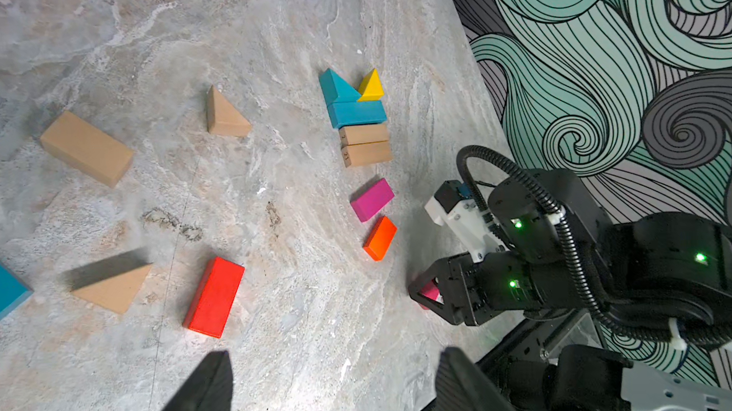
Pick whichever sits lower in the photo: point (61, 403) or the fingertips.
In the photo, point (61, 403) appears lower than the fingertips.
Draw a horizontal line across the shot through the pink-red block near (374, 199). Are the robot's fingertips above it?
No.
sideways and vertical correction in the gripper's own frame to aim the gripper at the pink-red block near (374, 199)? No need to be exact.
Aligning the claw with the pink-red block near (374, 199) in the gripper's frame takes 2 inches right and 6 inches down.
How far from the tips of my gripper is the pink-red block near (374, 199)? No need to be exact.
About 14 inches.
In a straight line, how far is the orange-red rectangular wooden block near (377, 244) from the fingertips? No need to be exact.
That's about 13 inches.
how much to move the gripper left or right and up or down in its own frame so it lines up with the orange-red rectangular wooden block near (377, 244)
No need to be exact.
Move the gripper 2 inches right and 7 inches down.
